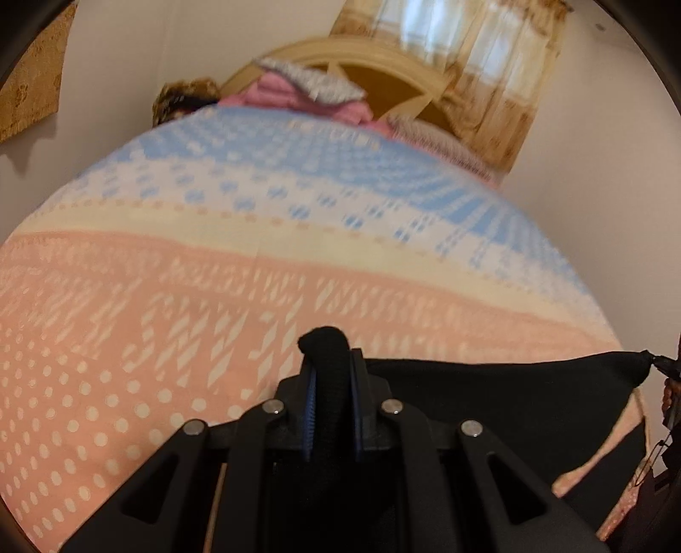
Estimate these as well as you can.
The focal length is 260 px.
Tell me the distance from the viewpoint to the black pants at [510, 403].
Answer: 20.0 cm.
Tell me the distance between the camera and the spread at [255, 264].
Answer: 24.1 cm.
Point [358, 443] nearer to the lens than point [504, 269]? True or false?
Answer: True.
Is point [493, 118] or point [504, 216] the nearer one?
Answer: Point [504, 216].
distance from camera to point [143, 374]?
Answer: 13.5 cm.
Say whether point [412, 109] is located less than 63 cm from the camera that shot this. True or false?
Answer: False.
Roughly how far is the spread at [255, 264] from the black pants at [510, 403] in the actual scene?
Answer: 29.4 cm.
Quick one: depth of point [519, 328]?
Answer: 29.9 cm.
